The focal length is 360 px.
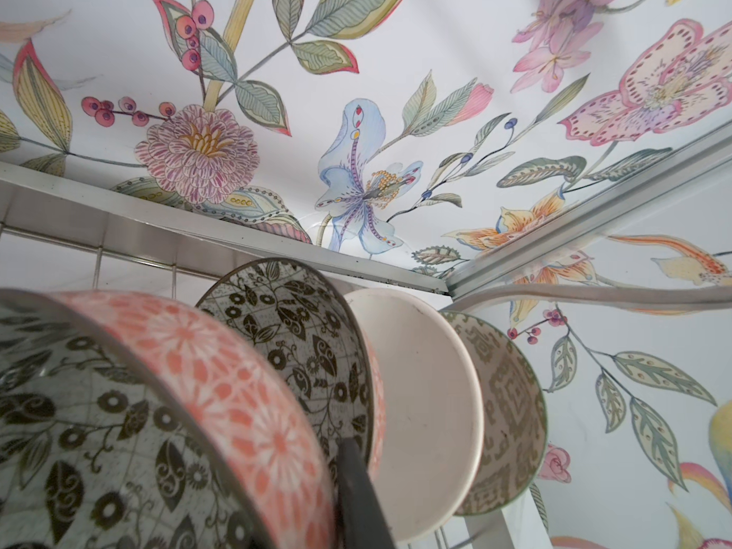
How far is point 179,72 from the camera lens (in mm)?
200

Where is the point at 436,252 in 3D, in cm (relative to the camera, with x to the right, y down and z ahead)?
(10.2, -3.3, 55.3)

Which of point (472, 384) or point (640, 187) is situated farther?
point (640, 187)

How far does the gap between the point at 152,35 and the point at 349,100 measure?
0.140 meters

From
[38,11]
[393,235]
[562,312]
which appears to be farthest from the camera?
[562,312]

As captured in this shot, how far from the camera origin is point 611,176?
487 millimetres

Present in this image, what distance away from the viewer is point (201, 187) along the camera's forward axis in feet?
0.902

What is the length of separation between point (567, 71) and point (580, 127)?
88 mm

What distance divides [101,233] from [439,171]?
32.1 cm

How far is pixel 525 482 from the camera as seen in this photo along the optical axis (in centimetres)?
22.2

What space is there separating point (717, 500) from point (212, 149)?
60.7 centimetres

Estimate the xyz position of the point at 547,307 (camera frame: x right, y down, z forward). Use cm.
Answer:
(26.3, 4.4, 56.8)

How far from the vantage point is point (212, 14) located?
0.184 m

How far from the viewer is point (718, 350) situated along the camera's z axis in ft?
1.497

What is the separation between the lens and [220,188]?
28.6cm

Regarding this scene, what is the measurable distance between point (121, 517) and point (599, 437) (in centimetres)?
56.6

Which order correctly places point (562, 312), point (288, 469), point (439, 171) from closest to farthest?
1. point (288, 469)
2. point (439, 171)
3. point (562, 312)

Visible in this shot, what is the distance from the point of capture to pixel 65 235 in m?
0.152

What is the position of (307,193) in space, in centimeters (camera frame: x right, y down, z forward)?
(-5.9, -7.5, 34.2)

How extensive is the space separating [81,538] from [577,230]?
1.938 feet

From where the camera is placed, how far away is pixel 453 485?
167 millimetres

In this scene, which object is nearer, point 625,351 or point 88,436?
point 88,436

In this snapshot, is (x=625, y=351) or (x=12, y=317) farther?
(x=625, y=351)
